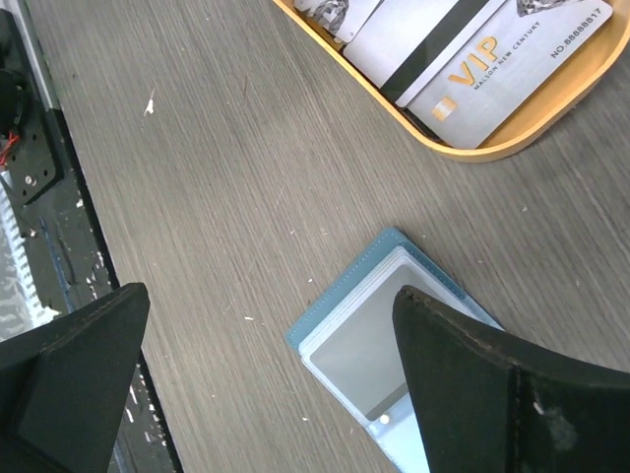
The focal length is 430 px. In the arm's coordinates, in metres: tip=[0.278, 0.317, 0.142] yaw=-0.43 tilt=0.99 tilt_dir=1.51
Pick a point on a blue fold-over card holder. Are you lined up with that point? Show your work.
Blue fold-over card holder: pixel (343, 339)
Going straight down, the gripper lands at: (362, 275)
Error right in the picture: about -0.012 m
Error up in the picture: about -0.039 m
Picture right, in the arm's axes = (cos(yaw), sin(yaw)) = (cos(-0.43), sin(-0.43)) = (0.909, -0.417)
Picture up, in the arm's axes = (-sin(yaw), cos(yaw)) = (0.417, 0.909)
Move = error right * picture right + error up * picture up = -0.012 * (0.909, -0.417) + (-0.039) * (0.417, 0.909) = (-0.027, -0.030) m
Goal = tip + move = (0.278, 0.317) + (-0.027, -0.030) = (0.251, 0.287) m
Length of the move = sqrt((-0.027)^2 + (-0.030)^2) = 0.040 m
Lined up (within 0.02 m)? 0.040 >= 0.02, so no
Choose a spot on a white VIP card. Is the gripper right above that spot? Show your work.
White VIP card: pixel (519, 48)
Going straight down, the gripper lands at: (362, 275)
Error right in the picture: about 0.082 m
Error up in the picture: about 0.111 m
Picture right, in the arm's axes = (cos(yaw), sin(yaw)) = (cos(-0.43), sin(-0.43)) = (0.909, -0.417)
Picture up, in the arm's axes = (-sin(yaw), cos(yaw)) = (0.417, 0.909)
Move = error right * picture right + error up * picture up = 0.082 * (0.909, -0.417) + 0.111 * (0.417, 0.909) = (0.121, 0.067) m
Goal = tip + move = (0.278, 0.317) + (0.121, 0.067) = (0.399, 0.384) m
Length of the move = sqrt(0.121^2 + 0.067^2) = 0.138 m
Lined up (within 0.02 m)? 0.138 >= 0.02, so no
